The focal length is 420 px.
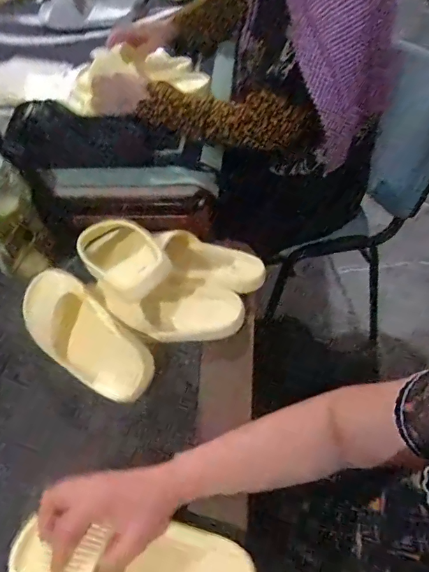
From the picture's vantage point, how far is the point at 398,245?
150.2 centimetres

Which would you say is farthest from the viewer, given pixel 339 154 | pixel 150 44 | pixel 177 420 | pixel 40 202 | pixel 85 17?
pixel 85 17

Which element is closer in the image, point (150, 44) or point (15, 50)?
point (150, 44)

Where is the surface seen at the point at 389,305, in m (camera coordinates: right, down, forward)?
(0.646, 0.071, 1.559)

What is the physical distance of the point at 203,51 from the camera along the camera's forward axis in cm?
102.0

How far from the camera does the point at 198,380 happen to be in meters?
0.62

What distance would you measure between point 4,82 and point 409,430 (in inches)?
45.46

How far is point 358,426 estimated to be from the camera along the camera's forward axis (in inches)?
17.15

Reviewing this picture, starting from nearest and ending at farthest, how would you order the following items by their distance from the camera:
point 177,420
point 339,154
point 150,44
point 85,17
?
point 177,420 < point 339,154 < point 150,44 < point 85,17

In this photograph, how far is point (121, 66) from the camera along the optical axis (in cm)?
84.6

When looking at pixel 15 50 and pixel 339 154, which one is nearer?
pixel 339 154

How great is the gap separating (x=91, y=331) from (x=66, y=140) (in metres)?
0.39

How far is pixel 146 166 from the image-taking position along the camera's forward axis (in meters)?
0.75

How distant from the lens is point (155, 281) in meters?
0.59

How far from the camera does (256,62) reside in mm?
881

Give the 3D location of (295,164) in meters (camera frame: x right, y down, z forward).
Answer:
(0.164, -0.247, 0.860)

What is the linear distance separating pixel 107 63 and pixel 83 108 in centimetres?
10.5

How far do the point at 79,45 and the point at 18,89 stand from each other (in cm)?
21.5

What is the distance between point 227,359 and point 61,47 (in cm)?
100.8

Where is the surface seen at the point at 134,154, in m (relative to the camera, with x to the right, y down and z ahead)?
(-0.141, -0.231, 0.745)

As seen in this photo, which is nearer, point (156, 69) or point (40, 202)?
point (40, 202)

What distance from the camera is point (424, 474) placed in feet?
0.92

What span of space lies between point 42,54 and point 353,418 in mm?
1244
